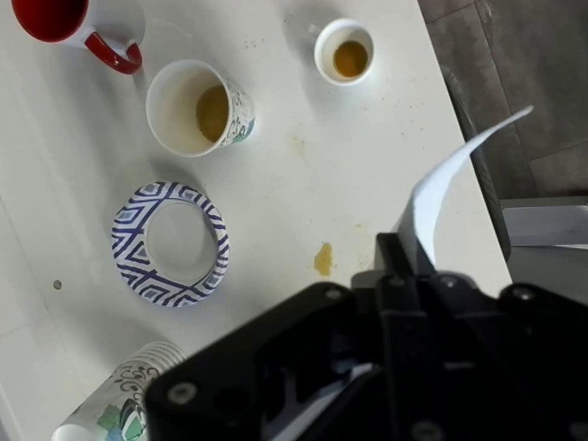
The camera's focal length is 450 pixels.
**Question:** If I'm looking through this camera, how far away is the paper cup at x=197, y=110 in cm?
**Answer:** 50.4

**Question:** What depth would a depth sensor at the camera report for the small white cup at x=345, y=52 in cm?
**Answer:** 47.9

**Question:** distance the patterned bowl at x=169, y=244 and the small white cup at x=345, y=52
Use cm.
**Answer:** 30.9

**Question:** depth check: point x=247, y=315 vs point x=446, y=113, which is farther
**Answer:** point x=247, y=315

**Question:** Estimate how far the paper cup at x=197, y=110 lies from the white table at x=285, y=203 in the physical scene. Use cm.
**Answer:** 14.3

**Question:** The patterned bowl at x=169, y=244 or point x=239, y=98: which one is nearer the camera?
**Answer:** point x=239, y=98

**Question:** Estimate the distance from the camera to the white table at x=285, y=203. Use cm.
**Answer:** 52.9

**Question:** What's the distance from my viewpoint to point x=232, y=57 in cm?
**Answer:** 51.5

